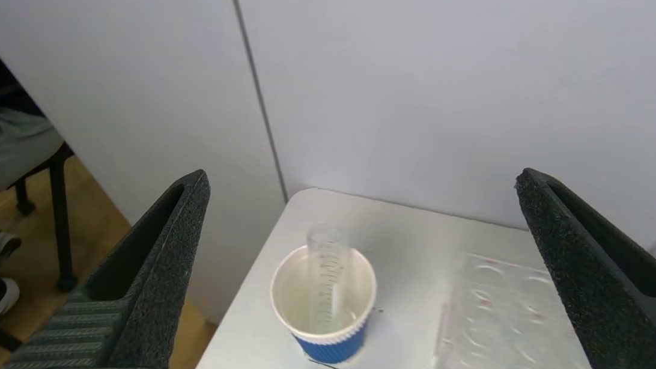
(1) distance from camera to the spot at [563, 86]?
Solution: 29.1 cm
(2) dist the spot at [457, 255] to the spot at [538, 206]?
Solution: 31.4 cm
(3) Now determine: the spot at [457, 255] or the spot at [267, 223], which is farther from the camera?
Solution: the spot at [267, 223]
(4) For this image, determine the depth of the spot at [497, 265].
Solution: 38.6 cm
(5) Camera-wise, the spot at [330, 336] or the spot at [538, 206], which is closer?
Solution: the spot at [538, 206]
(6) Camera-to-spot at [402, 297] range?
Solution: 38.2 cm
